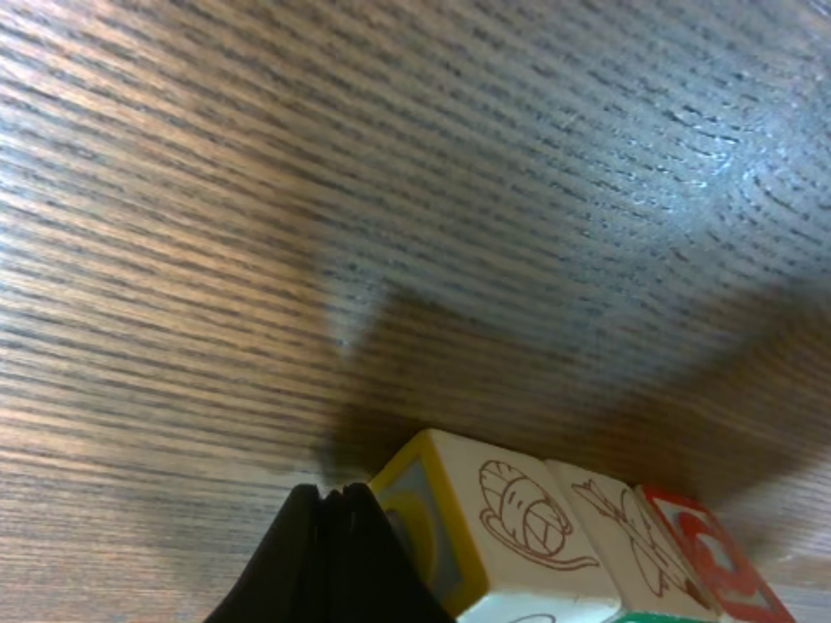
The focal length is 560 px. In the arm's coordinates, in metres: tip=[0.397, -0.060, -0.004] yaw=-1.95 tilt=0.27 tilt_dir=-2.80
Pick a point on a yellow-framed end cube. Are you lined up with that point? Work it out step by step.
Yellow-framed end cube: at (476, 518)
Spot straight below the gripper: (323, 465)
Offset right in the image ~ 0.021 m
Offset up in the image ~ 0.007 m (measured parallel to the ground, though from here the point appears below the landing spot)
Image right, in the arm's axes = (cos(yaw), sin(yaw)) = (cos(-1.95), sin(-1.95)) = (-0.370, -0.929)
Image up, in the arm's axes = (-sin(yaw), cos(yaw)) = (0.929, -0.370)
Move = offset right * image right + offset up * image up = 0.021 * (-0.370, -0.929) + 0.007 * (0.929, -0.370) = (-0.001, -0.022) m
Goal = tip + move = (0.397, -0.060) + (-0.001, -0.022) = (0.396, -0.082) m
Length of the move = sqrt((-0.001)**2 + (-0.022)**2) = 0.022 m
Lined up (within 0.02 m)? 0.022 >= 0.02, so no
